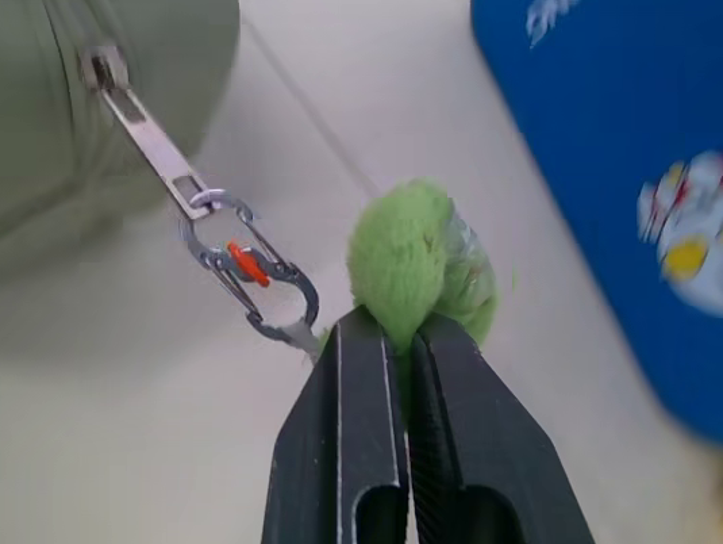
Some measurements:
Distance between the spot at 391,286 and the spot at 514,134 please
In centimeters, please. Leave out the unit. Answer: 31.4
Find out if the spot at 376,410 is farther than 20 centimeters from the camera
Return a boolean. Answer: False
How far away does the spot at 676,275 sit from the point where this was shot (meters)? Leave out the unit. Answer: 0.286
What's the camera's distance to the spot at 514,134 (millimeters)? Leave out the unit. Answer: 367
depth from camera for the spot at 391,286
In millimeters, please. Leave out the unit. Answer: 85
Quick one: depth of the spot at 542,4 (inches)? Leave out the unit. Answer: 12.2
